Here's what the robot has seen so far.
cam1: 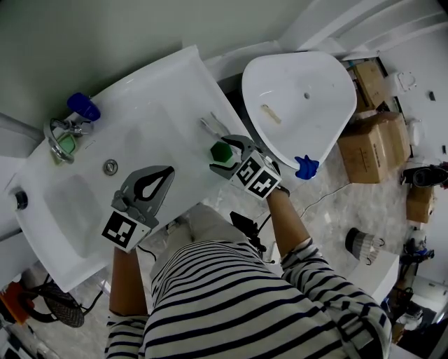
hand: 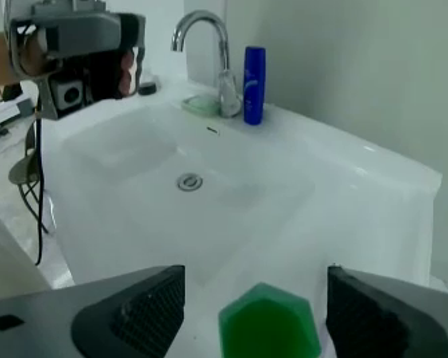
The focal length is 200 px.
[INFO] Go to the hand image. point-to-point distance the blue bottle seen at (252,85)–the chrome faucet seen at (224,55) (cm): 10.1
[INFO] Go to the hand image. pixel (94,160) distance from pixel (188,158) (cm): 28.7
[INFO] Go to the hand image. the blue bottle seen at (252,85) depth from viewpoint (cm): 41.5
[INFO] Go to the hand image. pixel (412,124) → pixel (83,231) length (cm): 80.4
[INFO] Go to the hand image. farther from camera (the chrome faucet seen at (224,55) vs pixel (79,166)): pixel (79,166)
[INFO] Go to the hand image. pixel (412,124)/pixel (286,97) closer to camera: pixel (412,124)
